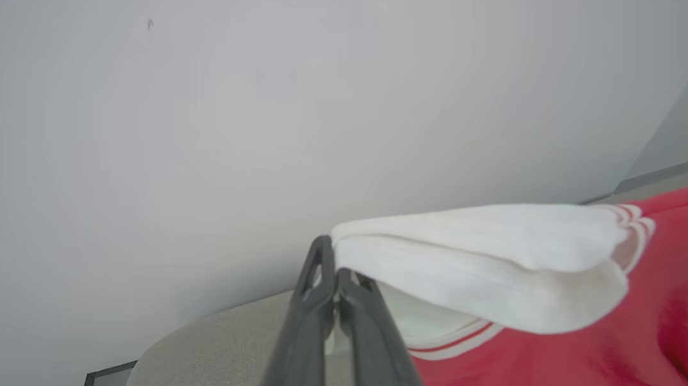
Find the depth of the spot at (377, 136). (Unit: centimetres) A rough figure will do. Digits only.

42

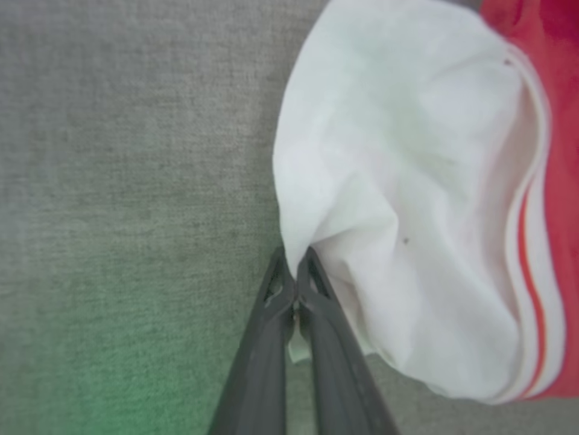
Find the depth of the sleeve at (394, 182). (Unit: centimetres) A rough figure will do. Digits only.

10

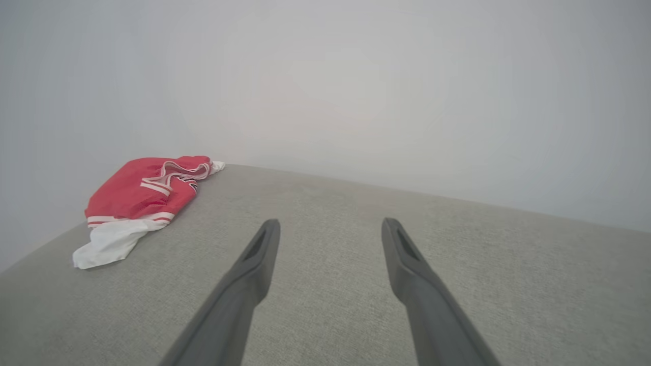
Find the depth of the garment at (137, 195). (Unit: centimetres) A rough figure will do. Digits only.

40

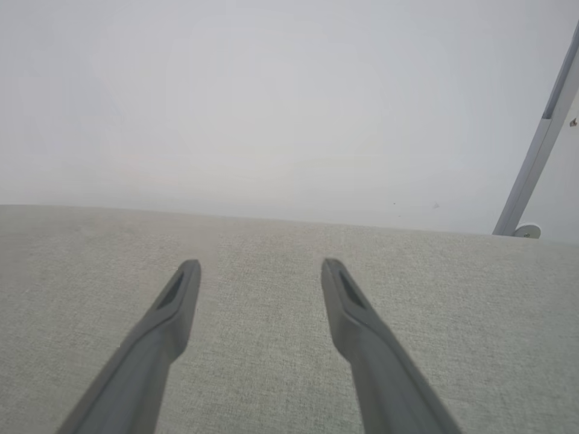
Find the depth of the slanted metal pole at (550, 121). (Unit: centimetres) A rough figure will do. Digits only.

46

